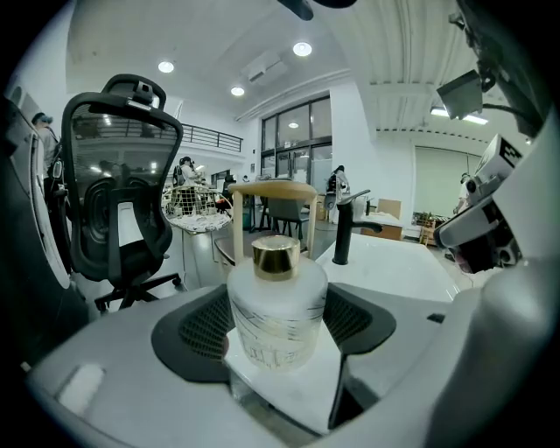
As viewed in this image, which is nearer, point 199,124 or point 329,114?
point 329,114

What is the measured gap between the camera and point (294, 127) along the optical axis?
438.8 cm

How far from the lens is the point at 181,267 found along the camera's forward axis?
41.70 inches

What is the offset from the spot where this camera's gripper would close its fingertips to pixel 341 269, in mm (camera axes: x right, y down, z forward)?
(157, 74, 208)

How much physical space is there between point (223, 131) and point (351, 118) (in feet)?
16.35

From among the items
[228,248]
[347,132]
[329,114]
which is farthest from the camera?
[329,114]

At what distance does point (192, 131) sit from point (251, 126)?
2.60 m

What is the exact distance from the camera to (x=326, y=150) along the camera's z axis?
3898 mm

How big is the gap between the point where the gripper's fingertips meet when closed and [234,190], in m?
0.32

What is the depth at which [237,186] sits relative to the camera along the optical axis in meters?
0.36

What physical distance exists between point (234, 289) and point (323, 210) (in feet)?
12.03

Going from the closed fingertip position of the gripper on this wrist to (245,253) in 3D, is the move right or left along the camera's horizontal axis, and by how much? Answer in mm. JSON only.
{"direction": "left", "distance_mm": 141}

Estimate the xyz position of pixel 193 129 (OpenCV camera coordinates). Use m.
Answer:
(-3.267, -3.559, 3.919)

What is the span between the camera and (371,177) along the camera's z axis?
303.0 centimetres

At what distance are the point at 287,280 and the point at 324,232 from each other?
256.1 centimetres

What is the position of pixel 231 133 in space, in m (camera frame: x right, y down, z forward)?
(-2.169, -4.026, 5.165)

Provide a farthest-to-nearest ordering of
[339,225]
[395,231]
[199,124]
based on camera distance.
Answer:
[199,124] > [395,231] > [339,225]

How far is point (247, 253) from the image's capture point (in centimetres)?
50.8

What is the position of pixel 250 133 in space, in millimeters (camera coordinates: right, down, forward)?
(-1311, -4078, 5357)

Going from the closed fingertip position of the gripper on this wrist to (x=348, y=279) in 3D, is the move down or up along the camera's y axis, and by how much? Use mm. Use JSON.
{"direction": "down", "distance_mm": 84}

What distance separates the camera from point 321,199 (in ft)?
12.40

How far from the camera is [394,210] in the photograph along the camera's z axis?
9.107 ft

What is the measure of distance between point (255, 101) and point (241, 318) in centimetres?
685.5

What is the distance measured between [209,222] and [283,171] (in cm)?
467.3

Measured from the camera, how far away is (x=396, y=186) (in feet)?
8.81

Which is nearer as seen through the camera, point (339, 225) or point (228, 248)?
point (339, 225)

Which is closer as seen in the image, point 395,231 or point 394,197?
point 395,231
